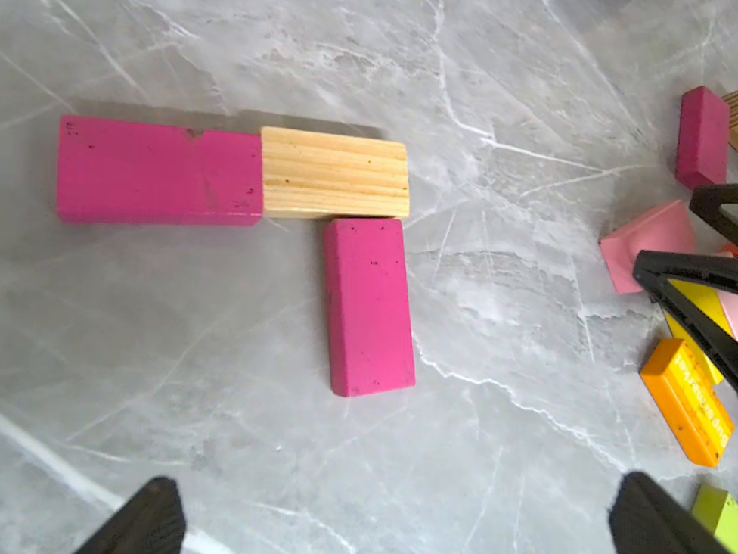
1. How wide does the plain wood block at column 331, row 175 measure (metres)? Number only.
0.029
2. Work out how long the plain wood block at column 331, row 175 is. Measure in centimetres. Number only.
5.8
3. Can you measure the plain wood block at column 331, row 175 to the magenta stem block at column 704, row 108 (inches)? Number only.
10.2
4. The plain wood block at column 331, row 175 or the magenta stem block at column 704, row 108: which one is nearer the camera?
plain wood block
